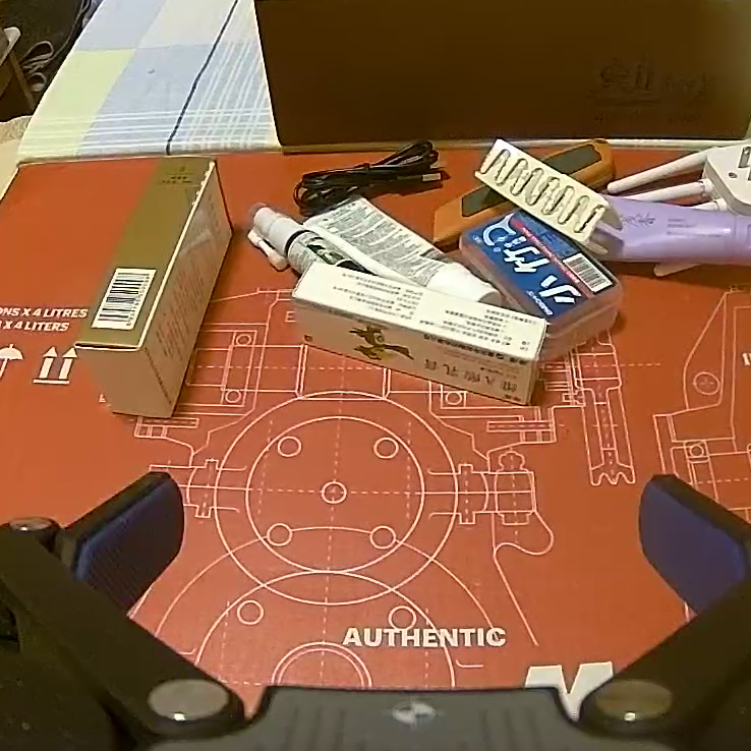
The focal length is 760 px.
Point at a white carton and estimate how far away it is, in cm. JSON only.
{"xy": [378, 320], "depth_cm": 37.0}
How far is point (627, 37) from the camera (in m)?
0.447
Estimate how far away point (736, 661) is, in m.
0.065
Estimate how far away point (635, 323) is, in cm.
41.1
